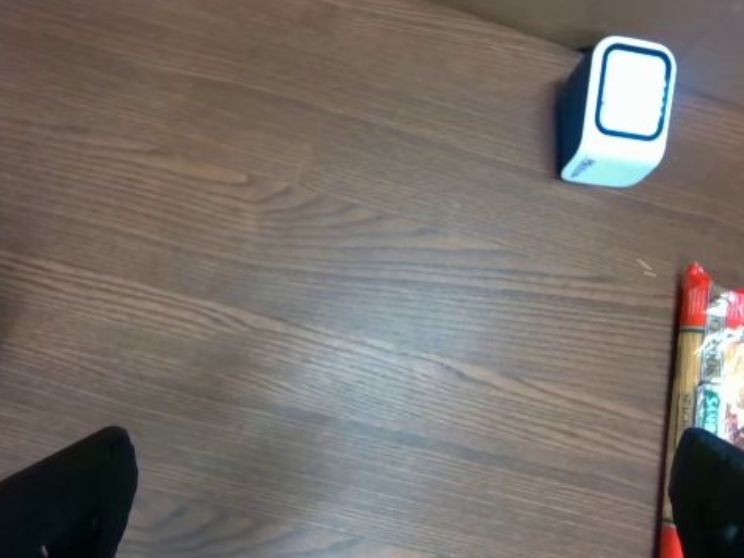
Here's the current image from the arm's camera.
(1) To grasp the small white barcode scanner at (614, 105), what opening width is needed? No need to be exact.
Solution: 11 centimetres
